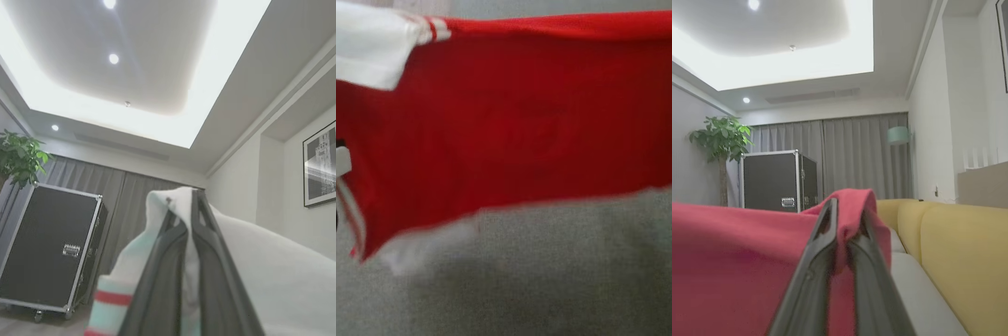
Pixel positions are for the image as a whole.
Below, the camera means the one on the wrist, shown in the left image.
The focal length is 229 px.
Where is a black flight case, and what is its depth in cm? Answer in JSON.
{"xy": [48, 247], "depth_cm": 225.3}
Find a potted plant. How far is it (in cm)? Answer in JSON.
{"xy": [11, 158], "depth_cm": 263.1}
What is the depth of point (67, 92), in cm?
283.2
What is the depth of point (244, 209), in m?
2.33
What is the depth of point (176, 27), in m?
1.82
